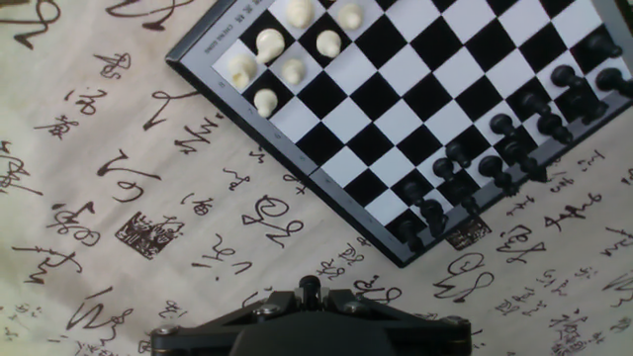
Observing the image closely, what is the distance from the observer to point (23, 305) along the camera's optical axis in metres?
0.314

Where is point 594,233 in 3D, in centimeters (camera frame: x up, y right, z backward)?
(-4.7, 21.6, -35.2)

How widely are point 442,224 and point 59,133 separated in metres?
0.244

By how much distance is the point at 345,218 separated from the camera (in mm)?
309

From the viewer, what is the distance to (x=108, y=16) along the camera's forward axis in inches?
9.62

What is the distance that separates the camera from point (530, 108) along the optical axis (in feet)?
0.879

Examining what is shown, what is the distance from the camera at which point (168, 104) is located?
27.1cm

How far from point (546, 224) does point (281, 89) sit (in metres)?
0.231

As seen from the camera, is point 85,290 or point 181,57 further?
point 85,290

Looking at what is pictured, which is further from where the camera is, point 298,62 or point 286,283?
point 286,283

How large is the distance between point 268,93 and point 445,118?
110mm

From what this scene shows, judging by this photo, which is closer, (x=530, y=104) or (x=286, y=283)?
(x=530, y=104)

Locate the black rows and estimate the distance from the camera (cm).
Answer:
(495,169), 28.4 cm

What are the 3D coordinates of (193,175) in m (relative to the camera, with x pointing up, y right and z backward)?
(-0.001, -0.084, -0.297)

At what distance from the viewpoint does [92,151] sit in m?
0.282

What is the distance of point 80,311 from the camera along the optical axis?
0.320 metres

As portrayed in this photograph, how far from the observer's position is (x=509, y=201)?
1.081 feet

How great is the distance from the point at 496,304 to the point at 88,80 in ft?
1.146
